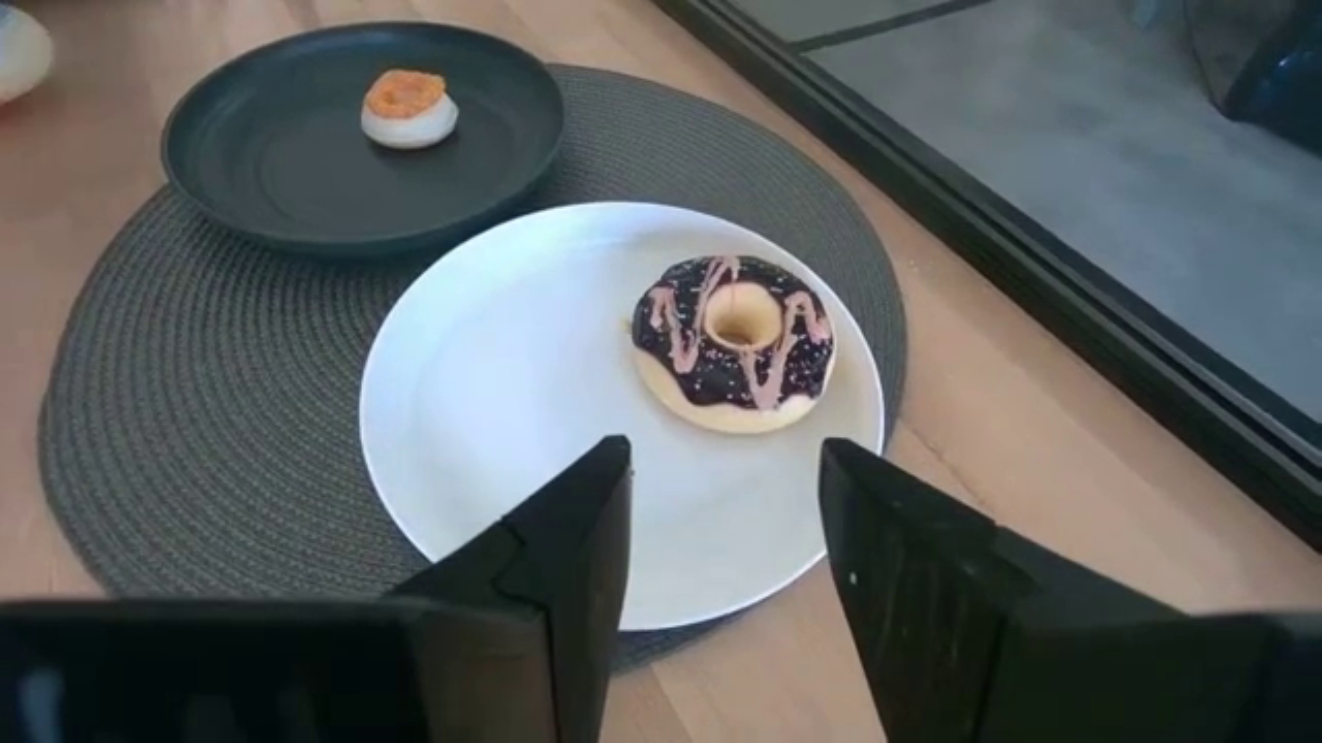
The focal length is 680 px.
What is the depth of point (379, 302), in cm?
29.4
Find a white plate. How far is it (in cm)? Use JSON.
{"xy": [496, 413], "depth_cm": 25.6}
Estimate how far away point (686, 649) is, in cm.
21.4
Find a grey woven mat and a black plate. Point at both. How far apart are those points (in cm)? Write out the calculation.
Grey woven mat: at (143, 432), depth: about 25.0 cm
Black plate: at (271, 153), depth: about 33.6 cm
Gap in the image plane: about 13.3 cm
Depth gap = 33.6 - 25.0 = 8.6 cm
Distance = sqrt(gap in the image plane^2 + depth gap^2) = sqrt(13.3^2 + 8.6^2) = 15.8 cm
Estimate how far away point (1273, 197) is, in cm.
154.2
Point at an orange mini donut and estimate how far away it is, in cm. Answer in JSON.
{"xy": [405, 108], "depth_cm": 33.9}
